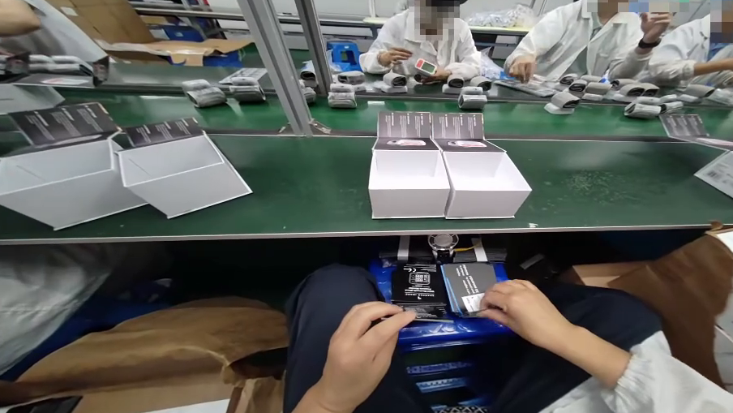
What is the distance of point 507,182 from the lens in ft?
1.089

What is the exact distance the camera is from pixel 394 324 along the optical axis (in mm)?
272

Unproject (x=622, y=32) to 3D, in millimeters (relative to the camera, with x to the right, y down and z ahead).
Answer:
(1082, -990, 805)

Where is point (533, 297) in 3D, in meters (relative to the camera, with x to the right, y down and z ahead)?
(0.235, 0.171, 0.323)

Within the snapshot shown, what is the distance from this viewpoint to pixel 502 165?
14.39 inches

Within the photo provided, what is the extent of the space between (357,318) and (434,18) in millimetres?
1460

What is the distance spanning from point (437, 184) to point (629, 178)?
18.26 inches

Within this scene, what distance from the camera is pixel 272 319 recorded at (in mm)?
584

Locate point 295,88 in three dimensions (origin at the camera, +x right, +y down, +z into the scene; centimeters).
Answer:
(-13.5, -31.2, 53.2)

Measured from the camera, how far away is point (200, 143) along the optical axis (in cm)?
48.2

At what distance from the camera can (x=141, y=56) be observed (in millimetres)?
2615

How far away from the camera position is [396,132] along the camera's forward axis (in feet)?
1.739

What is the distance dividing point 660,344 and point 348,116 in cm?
95.1

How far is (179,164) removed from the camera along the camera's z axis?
472mm

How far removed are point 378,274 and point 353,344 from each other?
0.293 metres

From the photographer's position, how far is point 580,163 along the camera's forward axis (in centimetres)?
128.2

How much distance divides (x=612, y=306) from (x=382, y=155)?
1.738 ft
